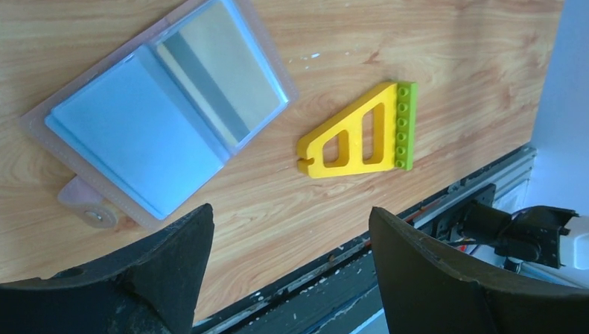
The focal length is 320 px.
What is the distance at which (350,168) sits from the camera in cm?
32.3

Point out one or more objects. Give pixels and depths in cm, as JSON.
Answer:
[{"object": "bench", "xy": [419, 37], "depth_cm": 35.6}, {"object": "open card holder", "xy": [158, 120], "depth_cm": 20.6}]

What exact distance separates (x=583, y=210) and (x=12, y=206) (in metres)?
0.923

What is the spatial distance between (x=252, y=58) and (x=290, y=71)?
0.043 m

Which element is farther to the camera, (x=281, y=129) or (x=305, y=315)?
(x=305, y=315)

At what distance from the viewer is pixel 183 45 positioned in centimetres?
20.3

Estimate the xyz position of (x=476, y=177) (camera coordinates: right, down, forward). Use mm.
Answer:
(322, 19, 565)

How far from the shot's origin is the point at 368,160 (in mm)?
353

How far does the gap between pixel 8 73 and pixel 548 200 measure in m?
0.924

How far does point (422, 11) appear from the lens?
347 mm

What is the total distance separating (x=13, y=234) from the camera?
18.3 cm

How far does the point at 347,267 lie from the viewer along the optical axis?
1.298 ft

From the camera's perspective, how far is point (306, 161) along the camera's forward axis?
294mm

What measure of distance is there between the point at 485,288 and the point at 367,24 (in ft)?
0.954

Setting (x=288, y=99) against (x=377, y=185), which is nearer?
(x=288, y=99)

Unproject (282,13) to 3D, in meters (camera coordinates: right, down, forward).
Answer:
(-0.009, -0.118, 0.249)

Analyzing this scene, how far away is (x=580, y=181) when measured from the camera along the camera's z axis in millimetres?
667

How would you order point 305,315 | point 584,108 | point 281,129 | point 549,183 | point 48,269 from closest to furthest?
point 48,269, point 281,129, point 305,315, point 584,108, point 549,183
